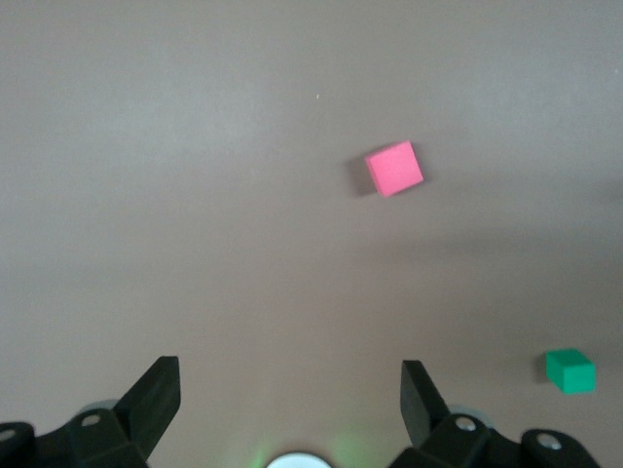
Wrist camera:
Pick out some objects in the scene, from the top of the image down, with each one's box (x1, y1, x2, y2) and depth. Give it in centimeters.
1. pink cube: [365, 141, 423, 197], 52.9 cm
2. green cube: [546, 349, 596, 394], 60.2 cm

